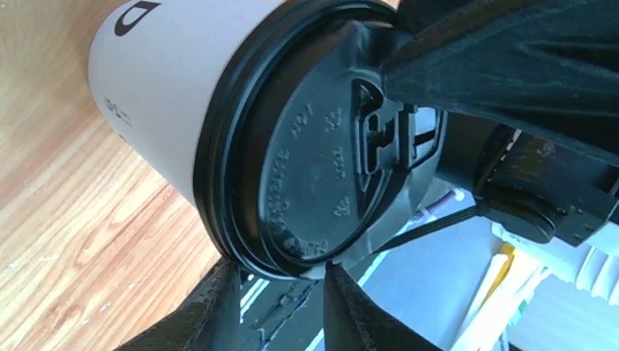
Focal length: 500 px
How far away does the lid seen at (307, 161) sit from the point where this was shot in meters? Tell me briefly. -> 0.133 meters.
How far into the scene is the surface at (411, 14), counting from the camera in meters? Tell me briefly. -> That's 0.142 meters.
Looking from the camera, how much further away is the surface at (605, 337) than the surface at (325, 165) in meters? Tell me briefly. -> Just about 2.774 meters.
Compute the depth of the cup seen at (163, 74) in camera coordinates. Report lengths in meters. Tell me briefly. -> Depth: 0.150 meters.
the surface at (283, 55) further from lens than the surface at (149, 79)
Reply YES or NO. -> NO
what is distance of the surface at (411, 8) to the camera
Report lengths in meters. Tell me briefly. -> 0.140 meters, roughly.
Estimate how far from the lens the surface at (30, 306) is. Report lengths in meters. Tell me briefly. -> It's roughly 0.218 meters from the lens.
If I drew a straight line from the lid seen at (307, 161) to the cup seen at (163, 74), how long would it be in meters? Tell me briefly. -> Approximately 0.053 meters.
